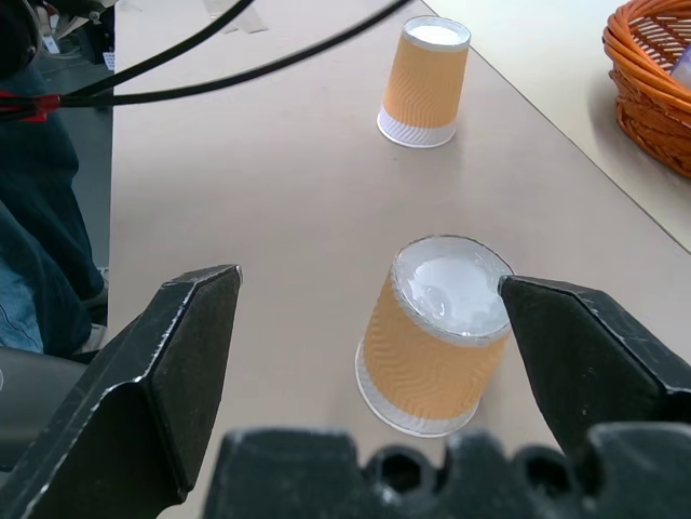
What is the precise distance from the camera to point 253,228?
29.3 cm

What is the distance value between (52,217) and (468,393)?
882 mm

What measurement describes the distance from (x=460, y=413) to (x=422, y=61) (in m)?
0.249

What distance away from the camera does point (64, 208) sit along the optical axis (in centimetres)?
85.9

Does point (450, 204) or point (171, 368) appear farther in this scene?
point (450, 204)

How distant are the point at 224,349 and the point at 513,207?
0.951 feet

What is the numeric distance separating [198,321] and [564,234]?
11.89 inches

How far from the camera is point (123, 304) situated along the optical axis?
24.6 centimetres

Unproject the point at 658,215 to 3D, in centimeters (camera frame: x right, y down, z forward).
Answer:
(24.4, -3.3, 32.6)

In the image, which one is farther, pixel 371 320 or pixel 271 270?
pixel 271 270

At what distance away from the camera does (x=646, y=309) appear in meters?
0.268

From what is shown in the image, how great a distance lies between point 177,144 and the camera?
0.344 metres

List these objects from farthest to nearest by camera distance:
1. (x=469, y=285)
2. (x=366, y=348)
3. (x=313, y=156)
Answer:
(x=313, y=156), (x=366, y=348), (x=469, y=285)

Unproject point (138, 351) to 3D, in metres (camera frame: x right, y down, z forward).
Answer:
(-0.029, 0.013, 0.061)

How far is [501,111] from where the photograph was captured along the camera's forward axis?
414 mm

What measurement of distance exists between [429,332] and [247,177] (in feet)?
0.687

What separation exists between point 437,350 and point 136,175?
0.850 feet

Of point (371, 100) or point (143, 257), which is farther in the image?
point (371, 100)

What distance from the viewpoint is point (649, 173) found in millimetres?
360

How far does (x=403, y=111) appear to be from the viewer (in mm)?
349

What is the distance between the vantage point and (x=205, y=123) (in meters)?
0.365

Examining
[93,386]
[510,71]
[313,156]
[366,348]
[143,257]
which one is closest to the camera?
[93,386]

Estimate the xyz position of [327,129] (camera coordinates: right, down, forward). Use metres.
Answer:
(-0.011, -0.114, 0.375)
